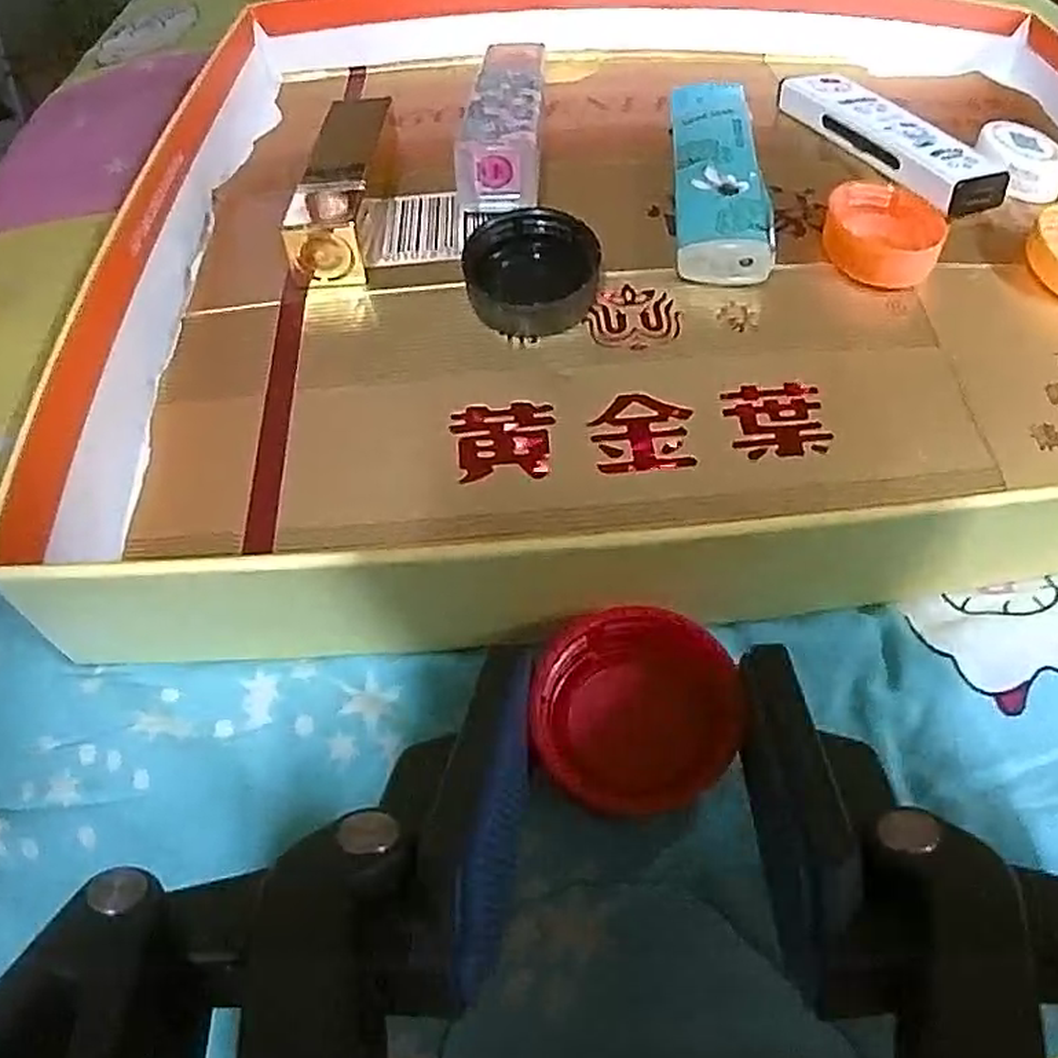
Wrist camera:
Suppose a half-photo thumbnail must exclude the part of the gold box seen at (337, 193). Which half, right or left, should it show?
=> right
Laying a cloth over one half of the frame, right or left, which half leaves the part of the gold box seen at (337, 193) covered?
=> left
